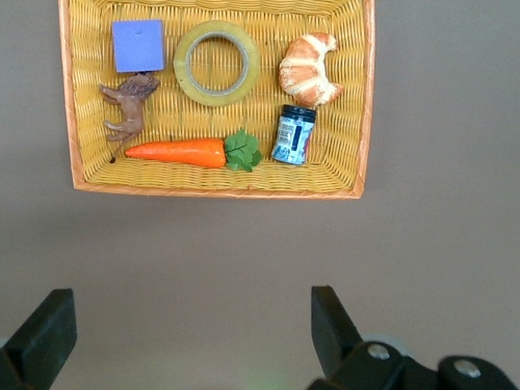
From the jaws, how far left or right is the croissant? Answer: right 0.131 m
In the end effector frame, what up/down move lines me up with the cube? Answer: up 0.145 m
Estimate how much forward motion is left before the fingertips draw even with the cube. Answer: 0.357 m
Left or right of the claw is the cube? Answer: left
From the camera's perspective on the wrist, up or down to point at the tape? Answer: up
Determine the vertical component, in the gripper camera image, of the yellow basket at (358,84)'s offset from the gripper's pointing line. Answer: up 0.099 m
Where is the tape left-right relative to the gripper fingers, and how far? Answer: right 0.009 m
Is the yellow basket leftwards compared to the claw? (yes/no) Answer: no
